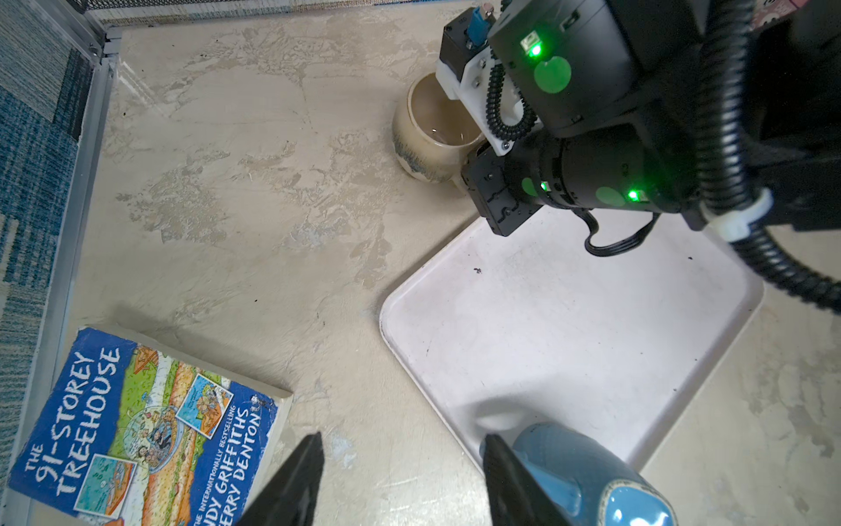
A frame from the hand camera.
Coming at the blue mug at (587, 478) from the side opposite the paperback book at (136, 433): is that the left or right in the camera image?
A. left
B. right
Answer: B.
To keep the paperback book at (136, 433) from colliding with the blue mug at (587, 478), which sideways direction in the image should it not be moved, left or right?
A. left
B. right
Answer: B.
